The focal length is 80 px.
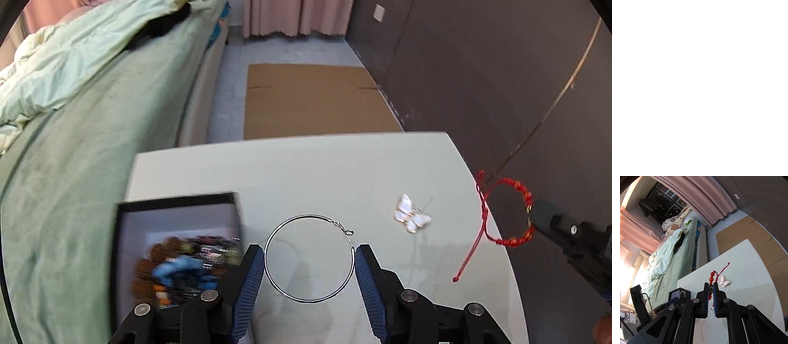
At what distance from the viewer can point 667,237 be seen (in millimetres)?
1797

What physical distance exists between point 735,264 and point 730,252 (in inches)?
2.46

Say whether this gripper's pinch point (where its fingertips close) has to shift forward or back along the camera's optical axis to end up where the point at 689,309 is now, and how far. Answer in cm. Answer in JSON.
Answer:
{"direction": "back", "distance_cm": 6.5}

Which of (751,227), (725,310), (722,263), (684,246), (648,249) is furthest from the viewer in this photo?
(648,249)

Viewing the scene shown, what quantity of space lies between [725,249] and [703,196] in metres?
1.042

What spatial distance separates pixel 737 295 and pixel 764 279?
8.6cm

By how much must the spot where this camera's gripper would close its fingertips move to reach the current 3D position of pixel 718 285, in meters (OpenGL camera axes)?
(0.038, -0.041, -0.126)

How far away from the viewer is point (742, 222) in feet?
3.352

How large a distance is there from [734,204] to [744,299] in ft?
5.350

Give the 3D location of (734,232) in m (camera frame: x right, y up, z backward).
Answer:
(0.423, 0.398, -1.040)

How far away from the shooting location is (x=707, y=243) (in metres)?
1.375

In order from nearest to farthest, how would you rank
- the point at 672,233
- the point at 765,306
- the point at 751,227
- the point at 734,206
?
the point at 765,306 → the point at 751,227 → the point at 734,206 → the point at 672,233

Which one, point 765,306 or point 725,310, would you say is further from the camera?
point 765,306

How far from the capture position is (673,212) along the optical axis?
6.836 ft

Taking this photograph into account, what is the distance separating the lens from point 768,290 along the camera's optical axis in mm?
132

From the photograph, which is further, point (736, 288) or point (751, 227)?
point (751, 227)

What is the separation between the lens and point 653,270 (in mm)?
866

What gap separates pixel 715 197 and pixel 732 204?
35.5 centimetres

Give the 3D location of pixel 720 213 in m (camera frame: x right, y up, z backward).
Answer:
(0.293, 0.901, -1.342)

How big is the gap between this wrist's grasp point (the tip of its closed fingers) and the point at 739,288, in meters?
0.116

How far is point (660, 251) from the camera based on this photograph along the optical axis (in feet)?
4.111

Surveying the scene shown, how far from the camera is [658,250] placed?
50.56 inches

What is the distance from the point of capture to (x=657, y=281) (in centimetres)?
85.7

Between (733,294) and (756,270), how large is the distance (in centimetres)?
9.4

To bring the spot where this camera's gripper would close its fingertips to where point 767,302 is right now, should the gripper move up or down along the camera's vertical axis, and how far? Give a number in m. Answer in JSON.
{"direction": "down", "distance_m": 0.052}

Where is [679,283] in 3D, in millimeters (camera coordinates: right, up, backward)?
(-143, -132, -437)

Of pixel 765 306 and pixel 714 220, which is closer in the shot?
pixel 765 306
